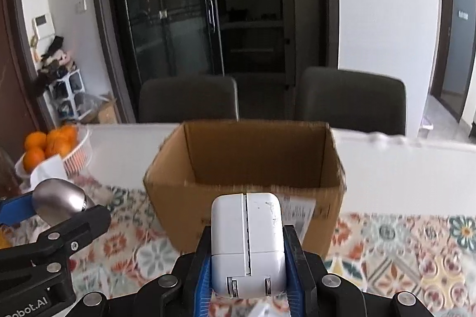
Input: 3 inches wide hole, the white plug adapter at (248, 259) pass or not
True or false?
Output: True
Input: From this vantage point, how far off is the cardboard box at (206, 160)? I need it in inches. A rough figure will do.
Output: Roughly 17 inches.
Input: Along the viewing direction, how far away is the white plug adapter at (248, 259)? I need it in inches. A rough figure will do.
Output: It's roughly 3 inches from the lens.
